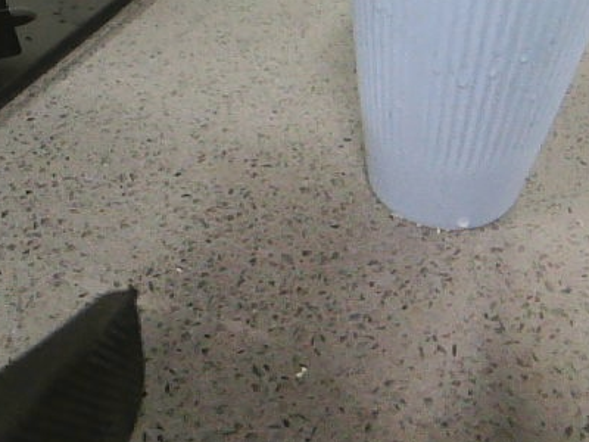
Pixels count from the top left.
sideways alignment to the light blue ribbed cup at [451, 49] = right: 0.017 m
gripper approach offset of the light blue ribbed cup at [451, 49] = 0.080 m
